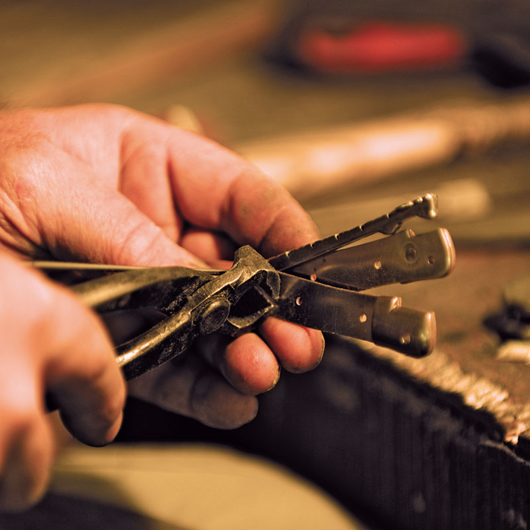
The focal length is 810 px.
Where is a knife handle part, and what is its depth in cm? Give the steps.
Location: (384, 262)
Edge pixels: (290, 272), (453, 251)
Apparent span = sqrt((453 - 290)^2 + (272 - 251)^2) = 164 px
Physical span: about 5.5 cm
Depth = focal length * physical span / apparent span = 810 * 5.5 / 164 = 27.2 cm
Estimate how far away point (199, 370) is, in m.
0.323
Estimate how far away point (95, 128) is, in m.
0.364
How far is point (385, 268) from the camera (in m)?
0.271
